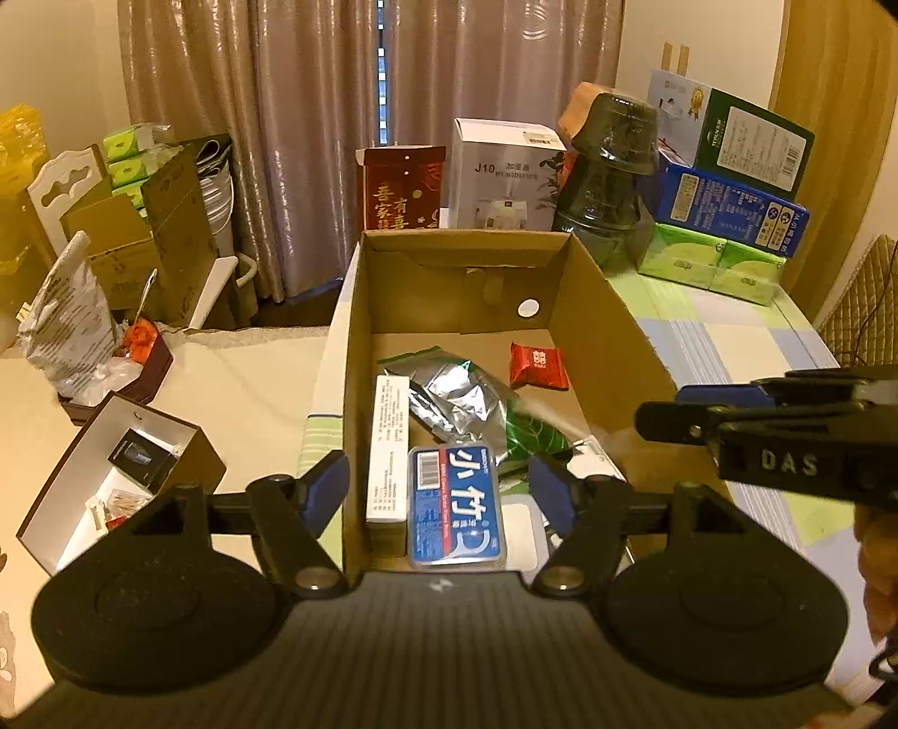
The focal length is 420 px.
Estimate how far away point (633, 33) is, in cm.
93.3
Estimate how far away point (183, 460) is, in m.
0.505
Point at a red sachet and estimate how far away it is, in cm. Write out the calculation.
Position in the image: (536, 367)
Edges: (539, 386), (541, 347)
Apparent size = √((541 - 539)² + (386 - 347)²) = 39 px
Physical size ≈ 3.9 cm
Depth = focal length · physical size / apparent size = 420 · 3.9 / 39 = 42.0 cm
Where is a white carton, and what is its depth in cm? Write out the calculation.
Position in the image: (389, 449)
Edges: (369, 464), (407, 466)
Apparent size = √((407 - 369)² + (466 - 464)²) = 38 px
Physical size ≈ 2.5 cm
Depth = focal length · physical size / apparent size = 420 · 2.5 / 38 = 27.6 cm
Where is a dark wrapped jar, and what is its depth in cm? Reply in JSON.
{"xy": [609, 174], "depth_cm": 47.9}
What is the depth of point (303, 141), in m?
1.325
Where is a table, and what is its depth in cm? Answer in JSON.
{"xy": [718, 342], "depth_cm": 49.1}
